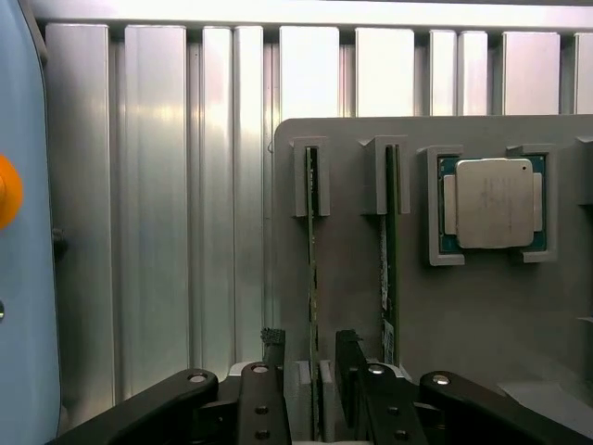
camera frame is x right, y down, z forward. where is the square silver processor chip, in inches? (3.8, -0.4, 6.8)
Determine the 3D coordinates of the ram in the camera frame, defined as x right, y down, z forward, and express them in inches. (0.3, 0.8, 6.6)
